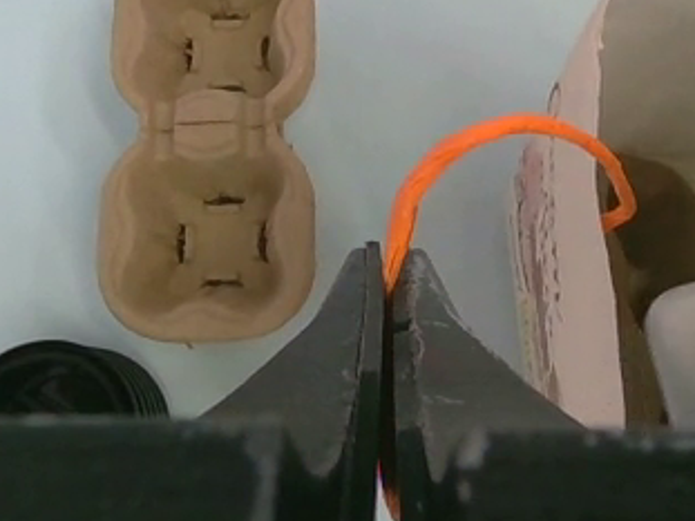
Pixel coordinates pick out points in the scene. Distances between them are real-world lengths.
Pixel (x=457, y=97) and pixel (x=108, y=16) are 22 centimeters apart.
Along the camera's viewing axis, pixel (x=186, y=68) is 49 centimeters out.
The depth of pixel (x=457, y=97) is 50 centimeters.
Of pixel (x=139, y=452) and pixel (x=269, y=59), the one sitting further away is pixel (x=269, y=59).
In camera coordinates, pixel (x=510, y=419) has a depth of 8 centimeters.
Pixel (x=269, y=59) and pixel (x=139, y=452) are 46 centimeters apart.
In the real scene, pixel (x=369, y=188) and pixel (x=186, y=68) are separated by 12 centimeters, point to point.
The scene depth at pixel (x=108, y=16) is 53 centimeters.
